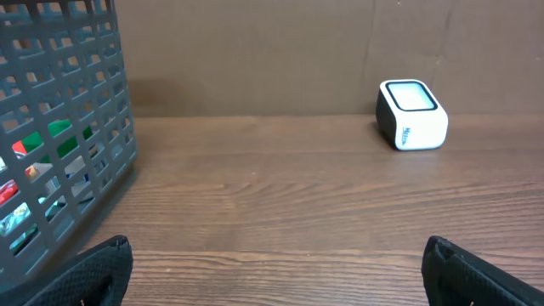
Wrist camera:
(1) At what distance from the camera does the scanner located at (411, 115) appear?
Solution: 44.7 centimetres.
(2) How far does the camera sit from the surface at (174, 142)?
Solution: 52.5 centimetres.
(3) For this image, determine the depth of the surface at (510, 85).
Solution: 57.4 centimetres.
